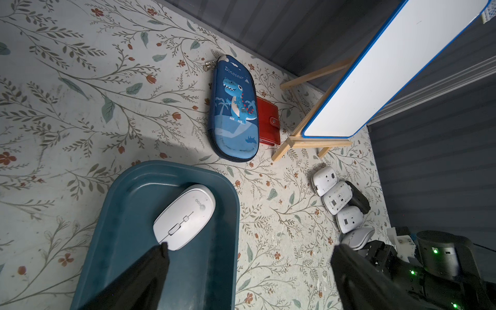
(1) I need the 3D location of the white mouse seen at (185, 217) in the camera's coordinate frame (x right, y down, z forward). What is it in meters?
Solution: [-0.089, 0.084, 0.248]
